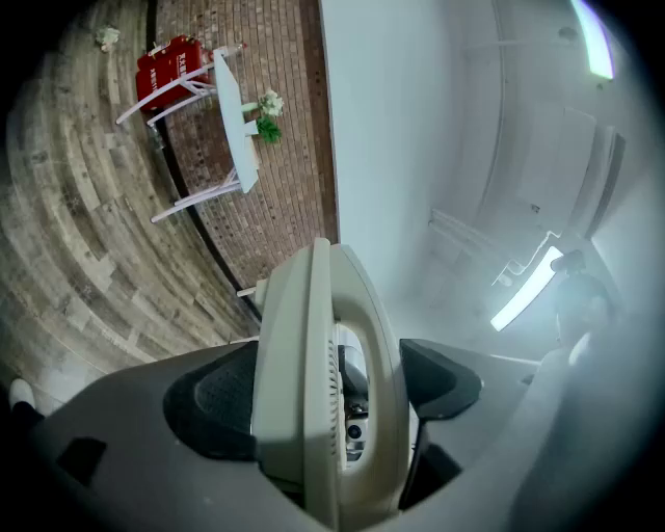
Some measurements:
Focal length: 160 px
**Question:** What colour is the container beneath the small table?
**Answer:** Red.

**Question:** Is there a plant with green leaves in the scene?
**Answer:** Yes, there is.

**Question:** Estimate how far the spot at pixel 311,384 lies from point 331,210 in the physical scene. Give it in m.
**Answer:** 1.70m

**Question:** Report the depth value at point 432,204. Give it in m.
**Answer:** 1.81m

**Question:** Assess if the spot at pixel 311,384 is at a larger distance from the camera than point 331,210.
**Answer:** no

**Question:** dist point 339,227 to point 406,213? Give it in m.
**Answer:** 0.89m

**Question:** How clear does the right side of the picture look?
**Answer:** The right side looks hazy and washed out, with bright glare from the lights.

